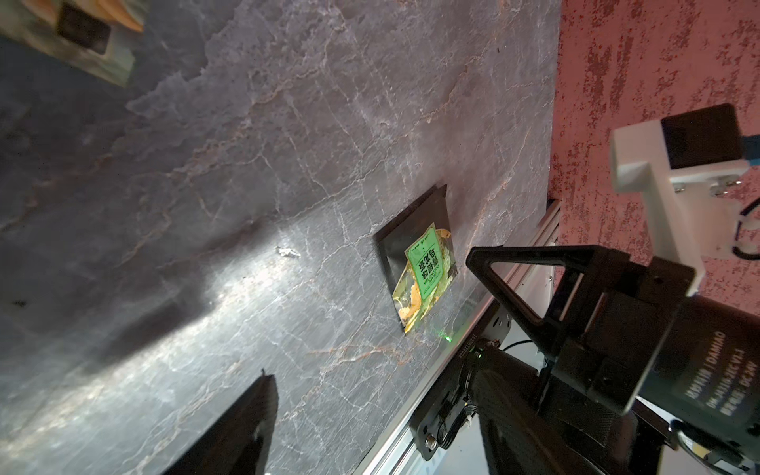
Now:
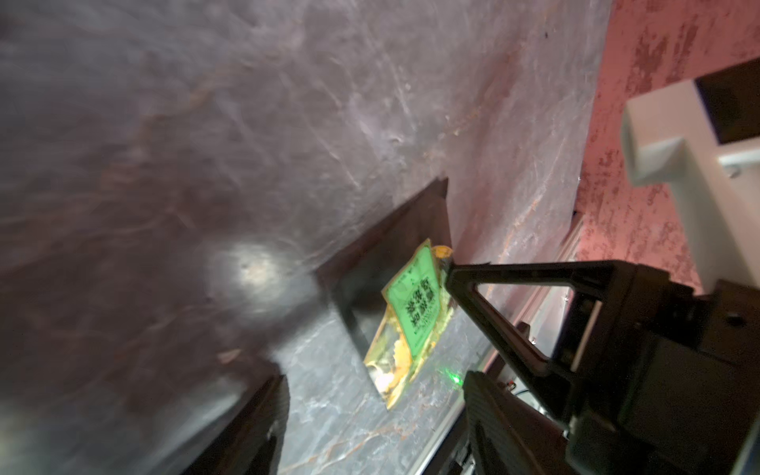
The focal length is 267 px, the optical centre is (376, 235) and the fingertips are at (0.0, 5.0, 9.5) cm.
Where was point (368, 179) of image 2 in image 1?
[367, 149]
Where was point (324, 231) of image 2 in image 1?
[339, 180]
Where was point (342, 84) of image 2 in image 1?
[349, 87]
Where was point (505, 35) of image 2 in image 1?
[462, 52]
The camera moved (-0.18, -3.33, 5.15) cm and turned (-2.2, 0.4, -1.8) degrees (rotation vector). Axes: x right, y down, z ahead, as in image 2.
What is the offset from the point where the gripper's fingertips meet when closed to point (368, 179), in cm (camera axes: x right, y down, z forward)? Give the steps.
In image 1: (367, 149)
Lens distortion: small, but non-square pixels can throw off triangulation
Depth ≈ 10.1 cm
Right of the camera = (x − centre x) × depth / focal length = (368 − 376) × 10.1 / 267 = -0.3 cm
Down from the camera = (y − centre y) × depth / focal length = (179 − 235) × 10.1 / 267 = -2.1 cm
Offset = (right, down, depth) − fingertips = (-0.3, -2.1, 10.1) − (0.0, 5.0, 9.5) = (-0.3, -7.1, 0.6) cm
If I closed now, would that point be between the fingertips? no
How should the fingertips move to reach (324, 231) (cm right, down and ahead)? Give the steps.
In image 1: (339, 180)
Lens distortion: small
With the camera's turn undone = (339, 180) rotated by (2.2, -0.4, 1.8) degrees = (339, 168)
Shift in y = 168 − 231 = -63 px
Pixels from centre = 168 − 235 = -67 px
Depth = (focal length × move down − pixels from centre × move ahead) / shift = (267 × (-3.33) − (-67) × 5.15) / (-63) = (-889.11 − (-345.05)) / (-63) = -544.06 / (-63) = 8.6 cm
Right of the camera = (x − centre x) × depth / focal length = (324 − 376) × 8.6 / 267 = -1.7 cm
Down from the camera = (y − centre y) × depth / focal length = (231 − 235) × 8.6 / 267 = -0.1 cm
Offset = (right, down, depth) − fingertips = (-1.7, -0.1, 8.6) − (0.0, 5.0, 9.5) = (-1.7, -5.1, -0.9) cm
If I closed now, would that point be between the fingertips? no
